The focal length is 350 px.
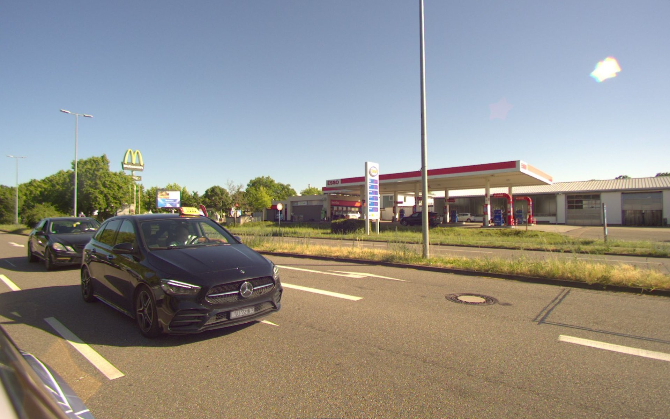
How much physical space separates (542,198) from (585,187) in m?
5.75

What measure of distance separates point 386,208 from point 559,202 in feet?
92.0

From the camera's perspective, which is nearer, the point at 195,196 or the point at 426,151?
the point at 426,151

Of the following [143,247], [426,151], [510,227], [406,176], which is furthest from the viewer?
[406,176]

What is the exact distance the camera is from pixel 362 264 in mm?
10238

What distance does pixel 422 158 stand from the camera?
982 cm

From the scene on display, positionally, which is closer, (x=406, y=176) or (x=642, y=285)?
(x=642, y=285)

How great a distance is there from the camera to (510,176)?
3418cm

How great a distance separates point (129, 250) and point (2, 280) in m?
6.28

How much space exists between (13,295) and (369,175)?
26849 mm

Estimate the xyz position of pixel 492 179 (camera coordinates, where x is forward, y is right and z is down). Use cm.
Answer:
(3754, 1754, -303)

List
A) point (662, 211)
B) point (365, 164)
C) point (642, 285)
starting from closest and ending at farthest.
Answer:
point (642, 285), point (365, 164), point (662, 211)

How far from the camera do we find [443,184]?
42.9 meters

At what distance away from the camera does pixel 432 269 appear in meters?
8.94

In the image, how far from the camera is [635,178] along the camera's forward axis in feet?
166

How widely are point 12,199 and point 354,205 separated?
175ft

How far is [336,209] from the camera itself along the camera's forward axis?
57008 millimetres

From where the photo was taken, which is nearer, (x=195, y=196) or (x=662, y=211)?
(x=662, y=211)

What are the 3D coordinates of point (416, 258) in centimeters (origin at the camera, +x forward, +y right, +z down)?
(994, 247, 140)

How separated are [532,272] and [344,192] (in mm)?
44791

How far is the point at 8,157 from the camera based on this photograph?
50.3 m

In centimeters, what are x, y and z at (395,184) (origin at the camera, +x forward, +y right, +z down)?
(4211, 799, -281)

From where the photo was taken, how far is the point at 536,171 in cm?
3541
